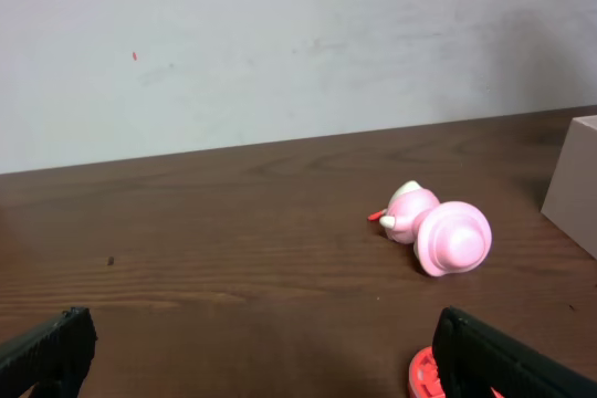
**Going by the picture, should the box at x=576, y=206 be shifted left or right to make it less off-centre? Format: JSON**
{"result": "left"}

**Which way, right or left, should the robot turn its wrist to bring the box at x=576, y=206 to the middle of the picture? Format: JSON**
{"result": "right"}

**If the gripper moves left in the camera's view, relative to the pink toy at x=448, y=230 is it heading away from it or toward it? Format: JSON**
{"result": "away from it"}

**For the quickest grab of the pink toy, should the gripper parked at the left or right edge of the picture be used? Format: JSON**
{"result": "right"}

